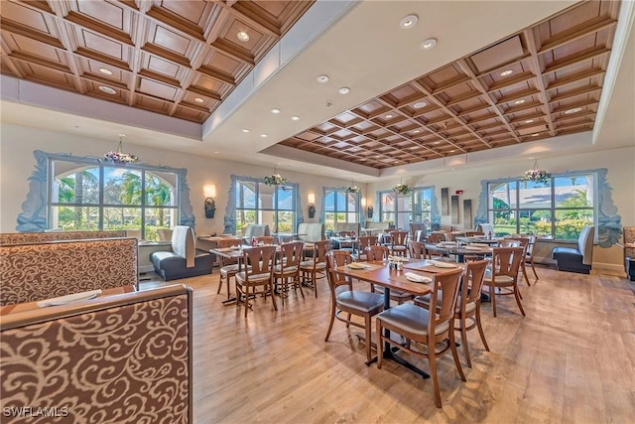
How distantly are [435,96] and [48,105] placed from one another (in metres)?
6.31

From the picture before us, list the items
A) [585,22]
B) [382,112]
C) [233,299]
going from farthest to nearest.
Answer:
[382,112], [233,299], [585,22]

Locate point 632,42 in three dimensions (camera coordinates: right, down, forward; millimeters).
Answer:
(3128, -1684, 2543)

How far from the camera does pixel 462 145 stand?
7.36 meters

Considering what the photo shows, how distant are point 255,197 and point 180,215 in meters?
2.32

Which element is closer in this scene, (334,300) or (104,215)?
(334,300)

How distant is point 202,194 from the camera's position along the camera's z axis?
712cm

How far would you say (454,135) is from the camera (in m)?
6.53

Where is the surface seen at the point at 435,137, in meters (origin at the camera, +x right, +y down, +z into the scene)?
(3.04, -1.93, 6.63)

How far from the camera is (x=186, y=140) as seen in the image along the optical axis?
223 inches

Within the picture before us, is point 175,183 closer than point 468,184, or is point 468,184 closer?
point 175,183

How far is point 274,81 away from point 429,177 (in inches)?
314

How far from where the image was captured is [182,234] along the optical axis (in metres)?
5.67

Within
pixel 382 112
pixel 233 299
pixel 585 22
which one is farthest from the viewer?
pixel 382 112

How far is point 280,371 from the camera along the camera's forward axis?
2277 mm

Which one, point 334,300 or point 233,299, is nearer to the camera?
point 334,300

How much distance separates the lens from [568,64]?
3.37 metres

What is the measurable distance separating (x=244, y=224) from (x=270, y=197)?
1.30m

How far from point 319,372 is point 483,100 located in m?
5.05

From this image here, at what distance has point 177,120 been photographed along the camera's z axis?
5359 millimetres

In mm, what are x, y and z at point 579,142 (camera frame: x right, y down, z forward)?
(6268, -1659, 6117)

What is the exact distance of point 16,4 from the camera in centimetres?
259

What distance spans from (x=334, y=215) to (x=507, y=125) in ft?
21.2
